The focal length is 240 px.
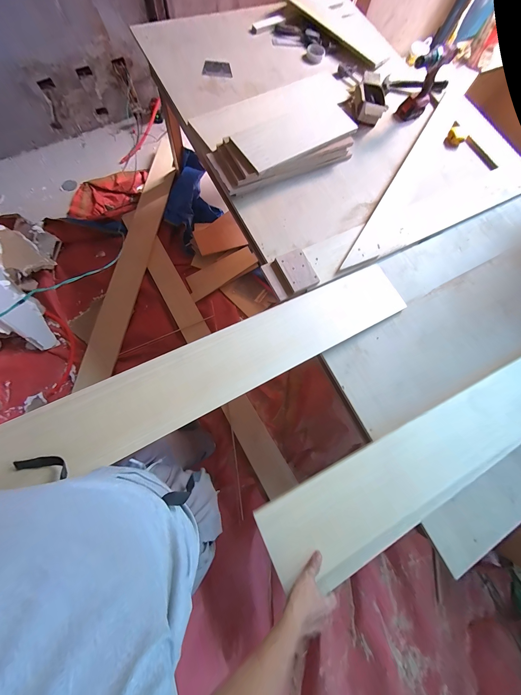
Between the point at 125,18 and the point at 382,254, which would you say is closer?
the point at 382,254

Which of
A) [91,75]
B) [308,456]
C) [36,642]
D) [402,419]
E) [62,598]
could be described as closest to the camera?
[36,642]

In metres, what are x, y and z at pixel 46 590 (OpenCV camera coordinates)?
(-0.163, 0.185, 0.183)

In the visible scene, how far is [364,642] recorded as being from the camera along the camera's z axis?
45.34 inches

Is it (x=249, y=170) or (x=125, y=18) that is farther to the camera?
(x=125, y=18)

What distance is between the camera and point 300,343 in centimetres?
72.4

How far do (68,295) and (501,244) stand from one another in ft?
7.206

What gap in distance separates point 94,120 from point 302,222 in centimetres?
202.4

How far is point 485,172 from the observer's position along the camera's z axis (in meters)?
1.030

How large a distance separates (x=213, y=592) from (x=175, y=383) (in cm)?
110.1

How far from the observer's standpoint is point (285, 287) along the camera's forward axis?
812mm

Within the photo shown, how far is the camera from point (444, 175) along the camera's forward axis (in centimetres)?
101.4

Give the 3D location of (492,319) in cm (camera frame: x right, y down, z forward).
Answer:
(81.4, -9.8, 84.8)

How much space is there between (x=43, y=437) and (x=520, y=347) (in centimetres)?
138.7

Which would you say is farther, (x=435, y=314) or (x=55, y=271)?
(x=55, y=271)

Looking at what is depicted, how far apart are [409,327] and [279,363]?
0.495 metres

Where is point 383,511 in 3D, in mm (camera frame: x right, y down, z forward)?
(320, 425, 626)

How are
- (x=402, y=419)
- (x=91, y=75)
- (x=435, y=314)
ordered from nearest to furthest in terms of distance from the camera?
1. (x=402, y=419)
2. (x=435, y=314)
3. (x=91, y=75)

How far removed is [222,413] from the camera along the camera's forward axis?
4.827 ft

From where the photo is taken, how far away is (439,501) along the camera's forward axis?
25.94 inches

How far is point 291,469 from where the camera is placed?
136.7 cm

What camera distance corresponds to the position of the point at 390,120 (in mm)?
1079

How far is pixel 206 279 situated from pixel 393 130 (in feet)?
3.984
